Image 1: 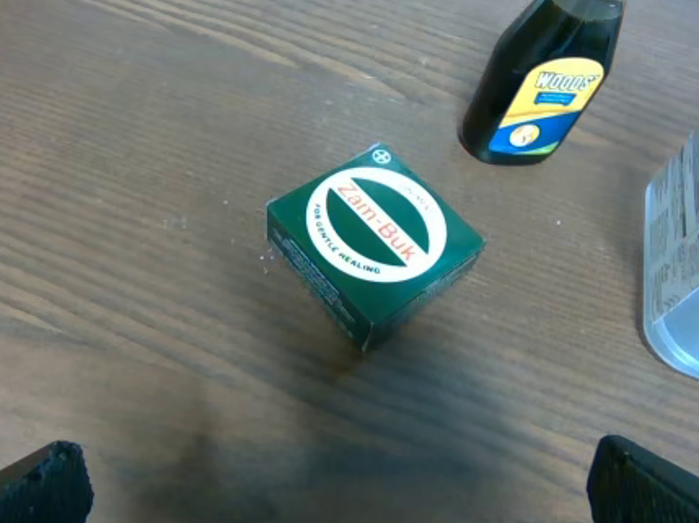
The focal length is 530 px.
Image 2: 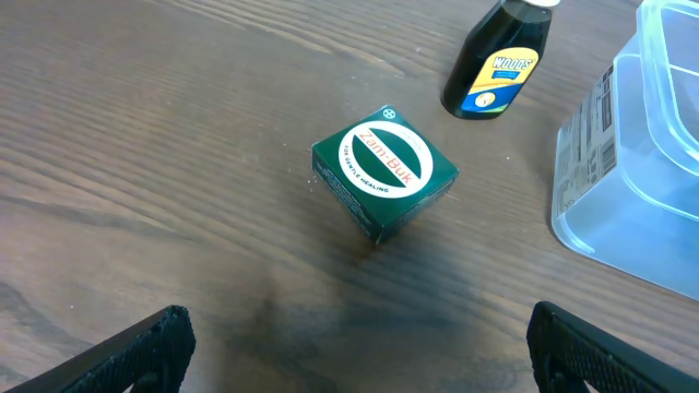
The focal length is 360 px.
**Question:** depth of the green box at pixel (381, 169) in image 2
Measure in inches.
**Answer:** 8.1 inches

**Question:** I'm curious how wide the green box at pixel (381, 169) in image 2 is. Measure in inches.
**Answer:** 2.6 inches

